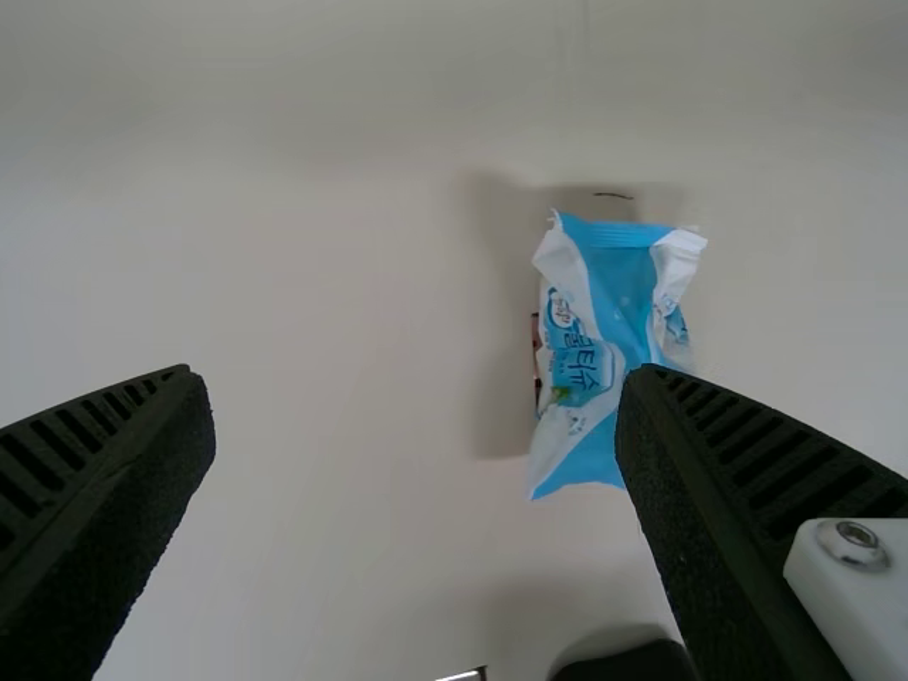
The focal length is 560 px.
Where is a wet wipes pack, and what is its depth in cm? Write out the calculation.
Pixel: (616, 277)
Opposite edges: (589, 481), (623, 222)
Size in the image = √((623 - 589)² + (481 - 222)²) = 261 px
Real size ≈ 11.5 cm
Depth = focal length × real size / size in the image = 560 × 11.5 / 261 = 24.7 cm
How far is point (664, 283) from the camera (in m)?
0.251
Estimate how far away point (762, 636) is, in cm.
6.0
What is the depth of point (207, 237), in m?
0.234
